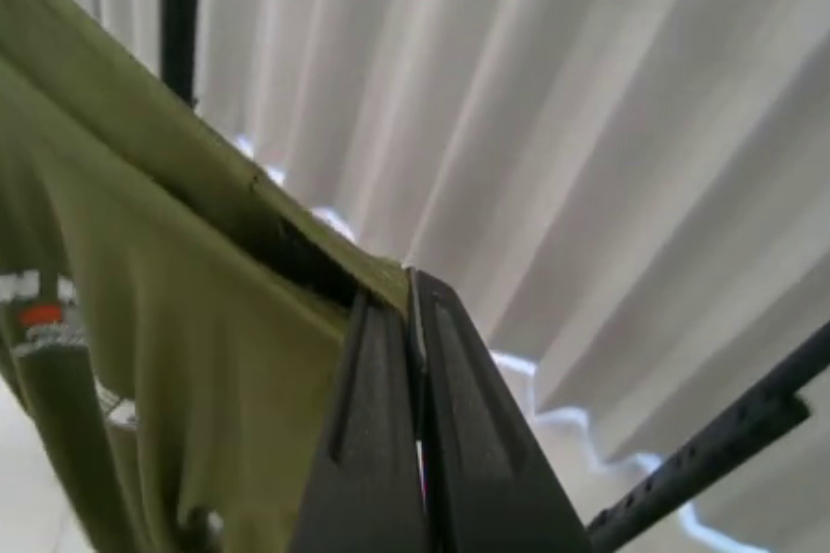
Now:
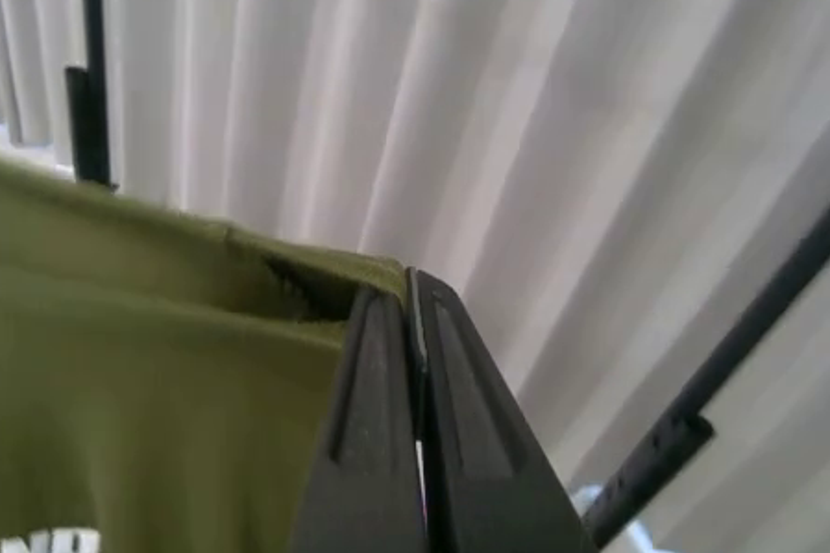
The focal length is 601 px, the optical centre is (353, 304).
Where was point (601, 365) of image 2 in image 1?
[673, 336]
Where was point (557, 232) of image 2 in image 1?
[646, 192]
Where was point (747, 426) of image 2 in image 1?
[824, 418]
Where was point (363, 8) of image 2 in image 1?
out of view
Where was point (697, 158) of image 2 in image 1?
[820, 123]
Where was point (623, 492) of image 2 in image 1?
[694, 463]
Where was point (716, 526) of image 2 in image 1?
[769, 515]
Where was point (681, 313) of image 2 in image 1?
[770, 291]
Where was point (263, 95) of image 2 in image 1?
[350, 21]
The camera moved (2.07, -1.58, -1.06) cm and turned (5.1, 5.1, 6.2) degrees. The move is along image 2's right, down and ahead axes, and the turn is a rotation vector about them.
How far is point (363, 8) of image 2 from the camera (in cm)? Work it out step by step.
Match in image 1: out of view, so can't triangulate
Depth by eye ≈ 114.2 cm
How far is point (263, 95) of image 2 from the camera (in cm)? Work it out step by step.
Match in image 1: (350, 21)
Lens distortion: small
Corrected for the turn = (350, 21) rotated by (-5.1, -5.1, -6.2) degrees = (271, 87)
Shift in x = 271 − 263 = 8 px, too small to triangulate
Depth by eye ≈ 136.8 cm
